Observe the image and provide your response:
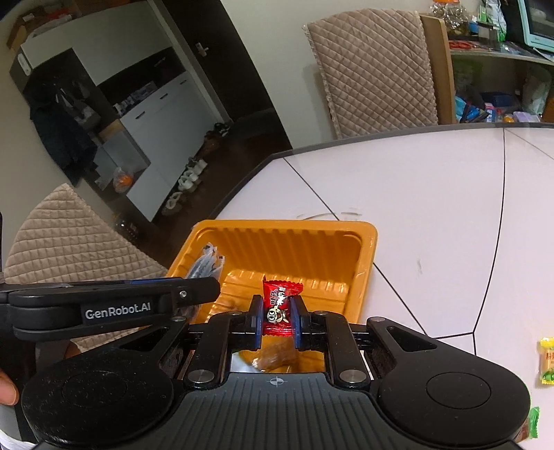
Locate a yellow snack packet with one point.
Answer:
[547, 360]

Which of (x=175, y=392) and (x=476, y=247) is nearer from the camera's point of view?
(x=175, y=392)

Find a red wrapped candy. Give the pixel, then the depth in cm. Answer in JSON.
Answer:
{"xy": [278, 304], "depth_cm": 14.0}

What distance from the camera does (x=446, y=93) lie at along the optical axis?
64.1 centimetres

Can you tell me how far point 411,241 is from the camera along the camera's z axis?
260mm

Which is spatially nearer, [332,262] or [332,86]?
[332,262]

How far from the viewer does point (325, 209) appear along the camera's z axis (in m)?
0.342

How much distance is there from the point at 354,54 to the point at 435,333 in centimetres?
92.8

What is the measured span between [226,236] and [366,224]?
158 millimetres

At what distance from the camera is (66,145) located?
1.324 metres

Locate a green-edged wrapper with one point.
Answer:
[533, 420]

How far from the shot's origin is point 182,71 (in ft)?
7.459

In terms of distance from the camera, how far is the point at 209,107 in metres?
2.658

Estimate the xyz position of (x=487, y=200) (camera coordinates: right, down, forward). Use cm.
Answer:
(26.4, -4.9, 24.2)

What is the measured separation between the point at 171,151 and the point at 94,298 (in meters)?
2.408

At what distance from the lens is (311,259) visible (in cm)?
25.9

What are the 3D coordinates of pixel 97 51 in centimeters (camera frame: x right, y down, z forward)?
(-145.7, -152.5, 128.3)

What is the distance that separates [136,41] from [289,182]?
2551 millimetres

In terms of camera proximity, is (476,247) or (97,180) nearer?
(476,247)

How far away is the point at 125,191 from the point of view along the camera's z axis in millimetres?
1757
